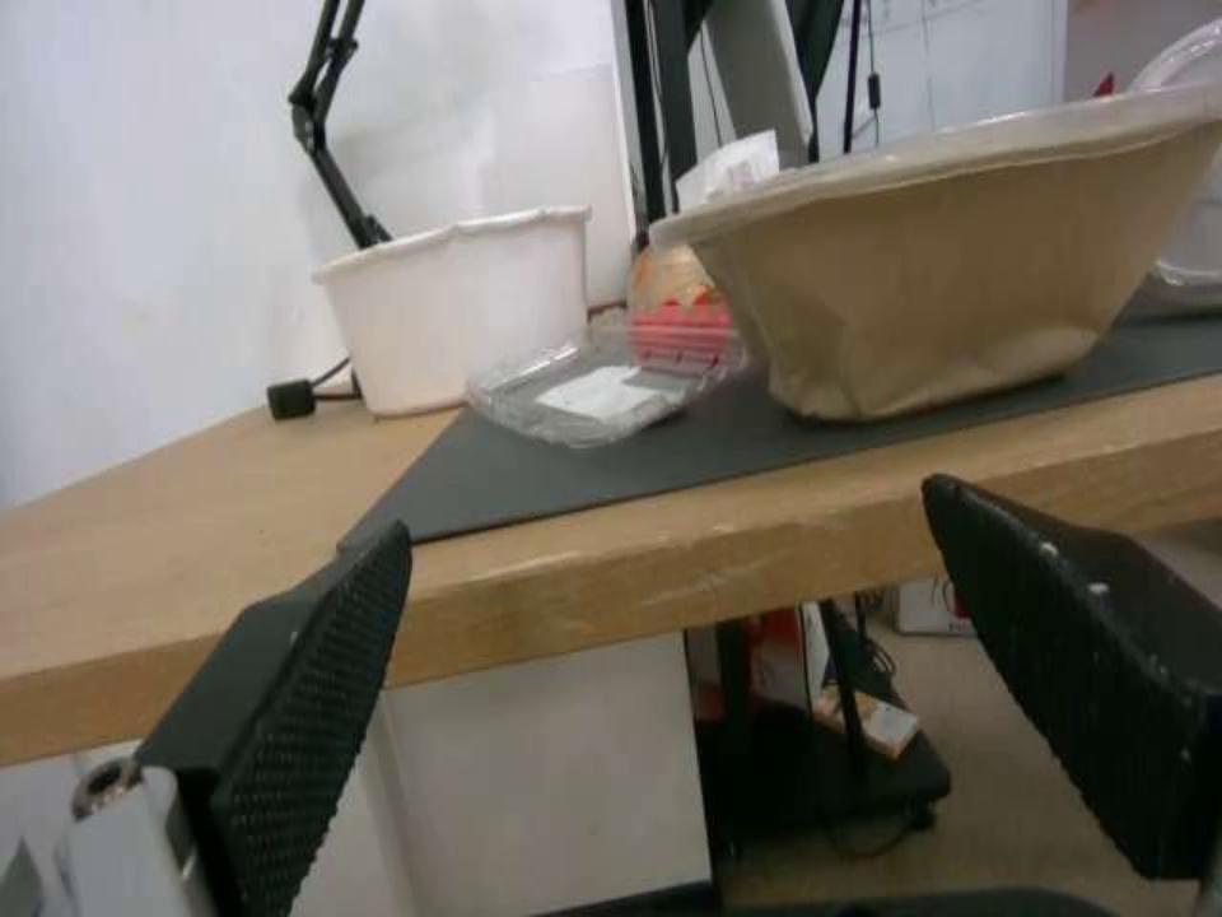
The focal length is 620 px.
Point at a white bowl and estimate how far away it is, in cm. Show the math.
Pixel: (458, 312)
Edge pixels: (345, 348), (585, 271)
Apparent size = √((585 - 345)² + (348 - 271)²) = 252 px
Physical size ≈ 18.9 cm
Depth = focal length × physical size / apparent size = 620 × 18.9 / 252 = 46.5 cm
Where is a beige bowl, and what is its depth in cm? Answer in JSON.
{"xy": [943, 268], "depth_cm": 19.4}
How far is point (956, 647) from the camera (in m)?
1.486
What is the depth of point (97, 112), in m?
0.766
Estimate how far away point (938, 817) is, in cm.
109.5
